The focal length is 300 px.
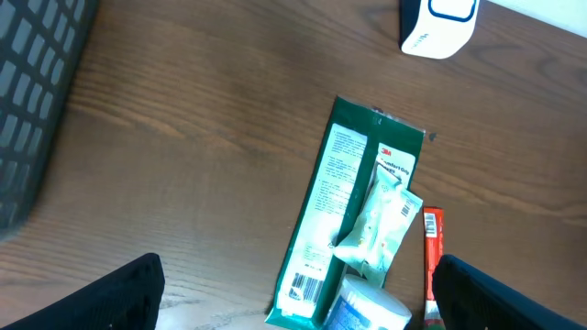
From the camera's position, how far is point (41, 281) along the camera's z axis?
12.25 inches

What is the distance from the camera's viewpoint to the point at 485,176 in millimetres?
456

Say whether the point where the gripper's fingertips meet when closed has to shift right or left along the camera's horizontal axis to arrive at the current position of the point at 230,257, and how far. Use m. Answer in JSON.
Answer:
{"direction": "left", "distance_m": 0.077}

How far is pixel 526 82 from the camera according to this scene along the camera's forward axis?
501 mm

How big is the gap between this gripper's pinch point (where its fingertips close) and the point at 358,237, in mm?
275

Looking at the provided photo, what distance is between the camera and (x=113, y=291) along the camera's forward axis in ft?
0.234

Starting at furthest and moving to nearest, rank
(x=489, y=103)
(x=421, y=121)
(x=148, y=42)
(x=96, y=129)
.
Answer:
(x=489, y=103) > (x=421, y=121) > (x=148, y=42) > (x=96, y=129)

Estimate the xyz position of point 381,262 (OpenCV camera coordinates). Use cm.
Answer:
(10.6, 12.0, 36.7)

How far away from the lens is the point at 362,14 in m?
0.447

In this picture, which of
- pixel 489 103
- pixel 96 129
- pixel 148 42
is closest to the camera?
pixel 96 129

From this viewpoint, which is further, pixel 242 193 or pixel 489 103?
pixel 489 103

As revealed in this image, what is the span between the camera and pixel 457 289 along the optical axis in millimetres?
82

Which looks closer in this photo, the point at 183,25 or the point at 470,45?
the point at 183,25

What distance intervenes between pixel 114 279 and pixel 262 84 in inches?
13.75

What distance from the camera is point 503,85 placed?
1.606 feet

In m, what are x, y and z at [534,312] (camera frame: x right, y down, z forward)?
(0.049, 0.030, 0.061)

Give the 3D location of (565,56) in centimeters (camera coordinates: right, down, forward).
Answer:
(48.6, -19.7, 53.1)

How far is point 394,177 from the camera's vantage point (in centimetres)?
39.5

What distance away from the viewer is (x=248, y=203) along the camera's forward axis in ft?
1.214

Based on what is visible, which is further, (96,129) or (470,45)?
(470,45)

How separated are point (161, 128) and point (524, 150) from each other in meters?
0.548

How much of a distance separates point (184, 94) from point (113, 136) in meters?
0.096

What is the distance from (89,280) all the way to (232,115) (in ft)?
0.805

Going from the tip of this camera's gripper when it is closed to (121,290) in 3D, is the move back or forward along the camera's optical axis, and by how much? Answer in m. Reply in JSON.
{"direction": "back", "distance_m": 0.021}

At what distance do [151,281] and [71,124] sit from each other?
335mm

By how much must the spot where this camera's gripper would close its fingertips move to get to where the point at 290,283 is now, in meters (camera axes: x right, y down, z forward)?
(-0.005, 0.108, 0.263)

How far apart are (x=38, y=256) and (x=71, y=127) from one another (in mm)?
143
